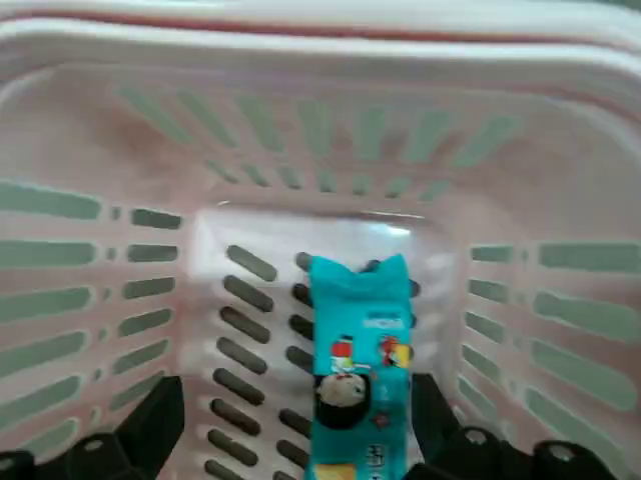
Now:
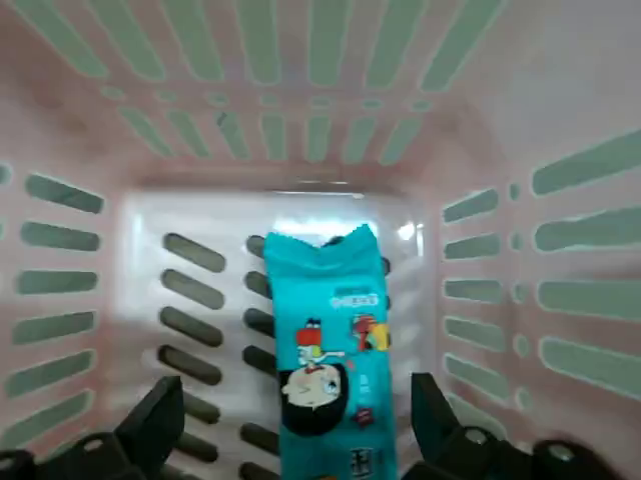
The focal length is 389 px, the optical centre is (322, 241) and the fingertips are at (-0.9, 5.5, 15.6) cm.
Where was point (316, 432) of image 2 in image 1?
[341, 427]
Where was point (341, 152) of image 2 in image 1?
[382, 192]
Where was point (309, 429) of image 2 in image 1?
[336, 424]
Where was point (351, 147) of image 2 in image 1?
[390, 190]
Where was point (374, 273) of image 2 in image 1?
[402, 301]
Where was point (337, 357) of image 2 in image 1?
[364, 369]
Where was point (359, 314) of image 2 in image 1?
[385, 335]
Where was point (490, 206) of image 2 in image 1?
[505, 259]
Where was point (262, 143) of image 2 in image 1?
[315, 183]
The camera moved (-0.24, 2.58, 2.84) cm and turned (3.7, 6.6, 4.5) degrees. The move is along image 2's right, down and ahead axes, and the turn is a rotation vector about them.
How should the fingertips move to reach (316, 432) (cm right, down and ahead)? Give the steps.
Same point in image 1: (341, 427)
Lens distortion: small
With the camera's turn undone = (341, 427) rotated by (-3.7, -6.6, -4.5) degrees = (312, 458)
Parallax in y = 458 − 432 = 26 px
Pixels from centre = 458 − 241 = 217 px
Depth = (focal length × move down − pixels from centre × move ahead) / parallax = (389 × 2.58 − 217 × 2.84) / 26 = (1003.62 − 616.28) / 26 = 387.34 / 26 = 14.9 cm
Right of the camera = (x − centre x) × depth / focal length = (316 − 322) × 14.9 / 389 = -0.2 cm
Down from the camera = (y − centre y) × depth / focal length = (432 − 241) × 14.9 / 389 = 7.3 cm
Offset = (right, down, depth) − fingertips = (-0.2, 7.3, 14.9) − (-0.9, 5.5, 15.6) = (0.7, 1.8, -0.7) cm
Would the fingertips close on that exact spot? maybe
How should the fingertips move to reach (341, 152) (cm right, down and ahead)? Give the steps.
Same point in image 1: (382, 192)
Lens distortion: small
With the camera's turn undone = (382, 192) rotated by (-3.7, -6.6, -4.5) degrees = (334, 215)
Parallax in y = 215 − 152 = 63 px
Pixels from centre = 215 − 241 = -26 px
Depth = (focal length × move down − pixels from centre × move ahead) / parallax = (389 × 2.58 − (-26) × 2.84) / 63 = (1003.62 − (-73.84)) / 63 = 1077.46 / 63 = 17.1 cm
Right of the camera = (x − centre x) × depth / focal length = (341 − 322) × 17.1 / 389 = 0.8 cm
Down from the camera = (y − centre y) × depth / focal length = (152 − 241) × 17.1 / 389 = -3.9 cm
Offset = (right, down, depth) − fingertips = (0.8, -3.9, 17.1) − (-0.9, 5.5, 15.6) = (1.7, -9.4, 1.5) cm
Would the fingertips close on that exact spot? no
